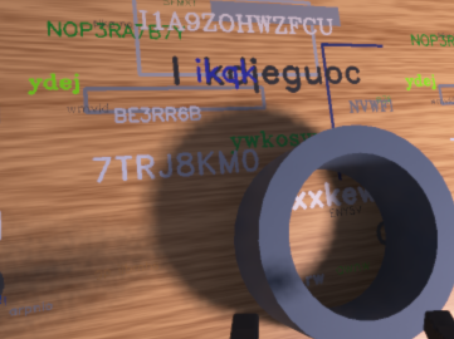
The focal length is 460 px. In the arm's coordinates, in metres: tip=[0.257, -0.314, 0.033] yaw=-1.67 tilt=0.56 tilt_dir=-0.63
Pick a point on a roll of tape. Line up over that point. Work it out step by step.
Roll of tape: pixel (408, 239)
Going straight down, the gripper lands at: (305, 309)
Offset right in the picture ≈ 0.068 m
Offset up in the picture ≈ 0.029 m
Picture right, in the arm's axes = (cos(yaw), sin(yaw)) = (cos(-1.67), sin(-1.67)) = (-0.099, -0.995)
Picture up, in the arm's axes = (-sin(yaw), cos(yaw)) = (0.995, -0.099)
Move = offset right * picture right + offset up * picture up = 0.068 * (-0.099, -0.995) + 0.029 * (0.995, -0.099) = (0.022, -0.071) m
Target = tip + move = (0.257, -0.314) + (0.022, -0.071) = (0.279, -0.385) m
Length of the move = sqrt(0.022^2 + (-0.071)^2) = 0.074 m
Already lined up (within 0.02 m)? 0.074 >= 0.02, so no
